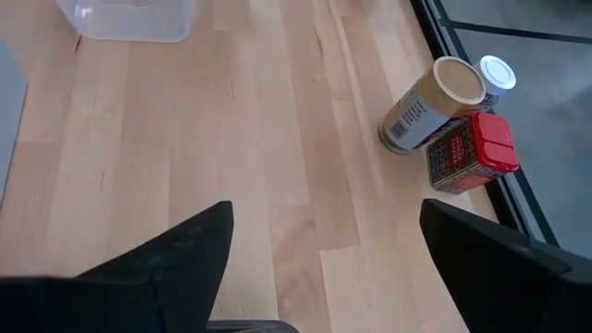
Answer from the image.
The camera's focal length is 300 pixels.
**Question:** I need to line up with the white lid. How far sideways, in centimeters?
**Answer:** right 20.4

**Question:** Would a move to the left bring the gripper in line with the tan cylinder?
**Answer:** No.

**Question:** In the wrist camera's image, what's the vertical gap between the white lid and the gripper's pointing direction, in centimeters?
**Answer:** up 3.7

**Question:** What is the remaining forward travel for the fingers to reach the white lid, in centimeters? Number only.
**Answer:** 24.1

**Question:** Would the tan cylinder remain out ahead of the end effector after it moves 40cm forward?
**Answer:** No.

